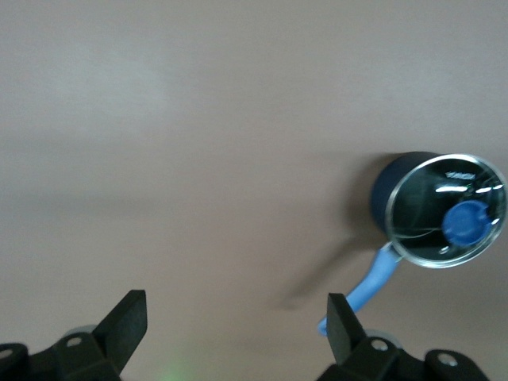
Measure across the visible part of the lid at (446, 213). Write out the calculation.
Real size ~ 16.5 cm
Edge pixels: (446, 155), (446, 267)
Size in pixels = 267 - 155 = 112 px
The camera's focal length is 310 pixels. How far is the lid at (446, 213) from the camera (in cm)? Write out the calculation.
Distance from the camera = focal length * real size / size in pixels = 310 * 16.5 / 112 = 45.7 cm
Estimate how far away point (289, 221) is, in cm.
53.4
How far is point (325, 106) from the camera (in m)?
0.486
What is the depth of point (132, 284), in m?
0.565
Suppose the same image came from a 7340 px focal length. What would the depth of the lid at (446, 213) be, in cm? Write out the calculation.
Distance from the camera = focal length * real size / size in pixels = 7340 * 16.5 / 112 = 1081.3 cm
